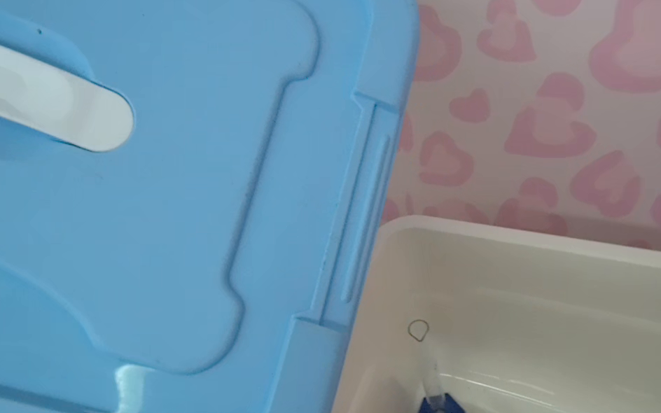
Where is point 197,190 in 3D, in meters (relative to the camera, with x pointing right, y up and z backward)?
(-0.050, 0.005, -0.179)

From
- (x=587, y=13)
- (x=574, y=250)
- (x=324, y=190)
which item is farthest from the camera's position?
(x=587, y=13)

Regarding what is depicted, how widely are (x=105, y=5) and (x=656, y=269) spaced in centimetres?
30.6

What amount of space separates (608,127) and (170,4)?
0.33 m

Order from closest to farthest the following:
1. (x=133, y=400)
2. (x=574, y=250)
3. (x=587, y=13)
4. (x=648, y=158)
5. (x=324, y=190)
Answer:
(x=133, y=400) → (x=324, y=190) → (x=574, y=250) → (x=587, y=13) → (x=648, y=158)

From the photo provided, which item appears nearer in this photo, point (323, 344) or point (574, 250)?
point (323, 344)

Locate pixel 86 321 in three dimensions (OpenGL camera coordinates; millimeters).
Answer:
(-84, -37, -161)

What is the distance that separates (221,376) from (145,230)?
0.186ft

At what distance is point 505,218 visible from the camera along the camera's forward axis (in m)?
0.47

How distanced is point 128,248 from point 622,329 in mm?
300

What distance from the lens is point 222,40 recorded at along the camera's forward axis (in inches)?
7.53

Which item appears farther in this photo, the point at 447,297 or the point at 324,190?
the point at 447,297

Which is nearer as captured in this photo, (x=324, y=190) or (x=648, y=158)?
(x=324, y=190)

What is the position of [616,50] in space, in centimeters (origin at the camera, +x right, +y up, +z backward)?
(20.0, 10.2, -33.3)

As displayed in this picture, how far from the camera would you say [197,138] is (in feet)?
0.60

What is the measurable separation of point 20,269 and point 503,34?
347mm

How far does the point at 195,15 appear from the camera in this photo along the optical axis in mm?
191

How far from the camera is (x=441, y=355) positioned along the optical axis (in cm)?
41.0

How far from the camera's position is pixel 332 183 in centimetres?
19.2

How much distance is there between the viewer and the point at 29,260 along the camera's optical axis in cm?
15.9

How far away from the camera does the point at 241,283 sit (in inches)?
6.99

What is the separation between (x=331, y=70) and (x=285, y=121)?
0.03 meters

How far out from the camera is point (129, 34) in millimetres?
185
